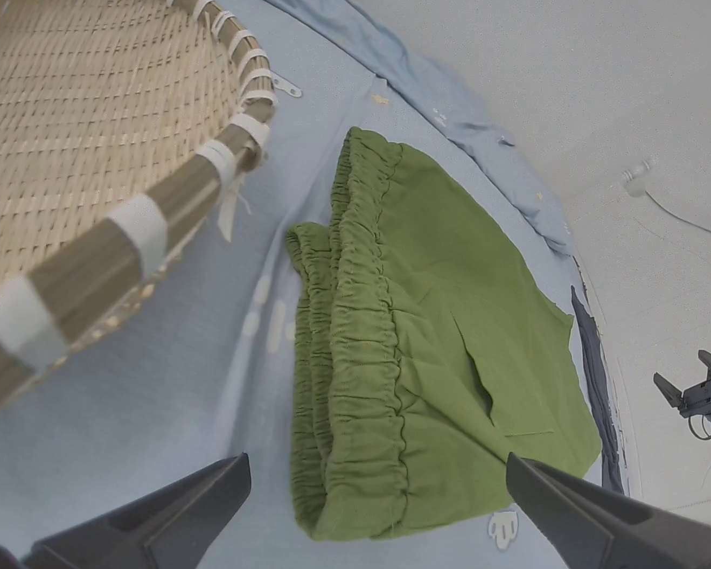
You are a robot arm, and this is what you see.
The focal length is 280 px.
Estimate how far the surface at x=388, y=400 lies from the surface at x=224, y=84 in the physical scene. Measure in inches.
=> 6.9 in
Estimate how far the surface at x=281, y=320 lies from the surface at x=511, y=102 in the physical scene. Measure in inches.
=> 68.6 in
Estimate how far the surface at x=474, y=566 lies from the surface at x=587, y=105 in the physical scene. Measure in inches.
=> 78.1 in
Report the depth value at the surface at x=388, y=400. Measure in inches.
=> 3.9 in
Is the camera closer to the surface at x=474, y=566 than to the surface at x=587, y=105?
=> Yes
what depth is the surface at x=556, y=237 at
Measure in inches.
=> 27.9 in
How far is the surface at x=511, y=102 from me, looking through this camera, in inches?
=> 49.5 in
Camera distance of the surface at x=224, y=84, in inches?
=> 5.1 in
